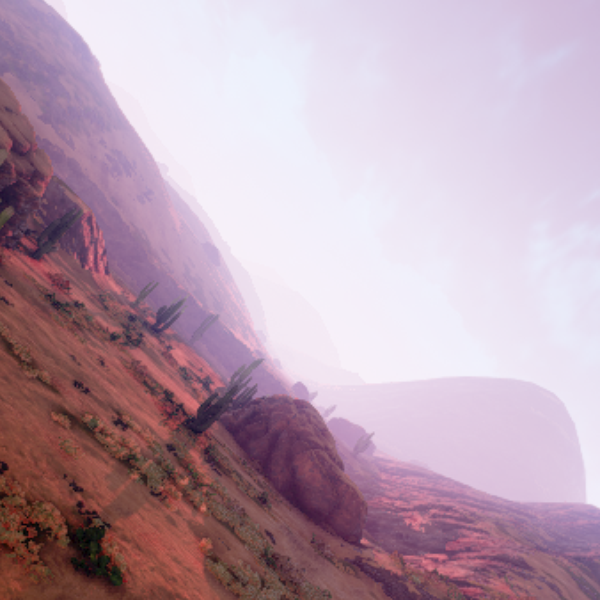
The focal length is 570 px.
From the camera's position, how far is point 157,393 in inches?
1048

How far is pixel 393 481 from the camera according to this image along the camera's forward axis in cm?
6926

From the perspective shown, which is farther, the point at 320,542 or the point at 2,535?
the point at 320,542

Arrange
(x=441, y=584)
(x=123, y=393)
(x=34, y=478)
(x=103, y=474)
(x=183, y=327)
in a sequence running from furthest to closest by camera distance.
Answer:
(x=183, y=327), (x=441, y=584), (x=123, y=393), (x=103, y=474), (x=34, y=478)

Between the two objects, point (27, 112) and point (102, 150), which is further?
point (102, 150)

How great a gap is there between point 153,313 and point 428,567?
38.1 meters

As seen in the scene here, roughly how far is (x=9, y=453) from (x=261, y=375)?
68690 mm

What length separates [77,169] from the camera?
225 ft

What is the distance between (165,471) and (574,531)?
69066 mm

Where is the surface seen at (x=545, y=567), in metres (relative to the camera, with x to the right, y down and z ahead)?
(20.66, 22.61, 45.70)

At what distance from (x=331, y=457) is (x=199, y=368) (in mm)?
22010

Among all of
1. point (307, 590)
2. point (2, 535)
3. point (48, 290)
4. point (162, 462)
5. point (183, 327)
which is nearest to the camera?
point (2, 535)

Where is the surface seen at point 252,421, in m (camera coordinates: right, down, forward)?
(-3.08, 7.97, 35.60)

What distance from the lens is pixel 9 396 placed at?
12614mm

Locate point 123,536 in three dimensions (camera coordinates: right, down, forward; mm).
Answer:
(-3788, 5074, 11272)

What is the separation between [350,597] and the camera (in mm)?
23577

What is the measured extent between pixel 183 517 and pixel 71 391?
511 centimetres

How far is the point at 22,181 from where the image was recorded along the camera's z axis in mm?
25746

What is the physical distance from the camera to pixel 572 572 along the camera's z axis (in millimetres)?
48484

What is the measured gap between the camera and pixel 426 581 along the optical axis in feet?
99.2

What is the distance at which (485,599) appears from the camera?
103 ft

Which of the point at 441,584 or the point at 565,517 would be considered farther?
the point at 565,517

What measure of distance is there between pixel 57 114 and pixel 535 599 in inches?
2790
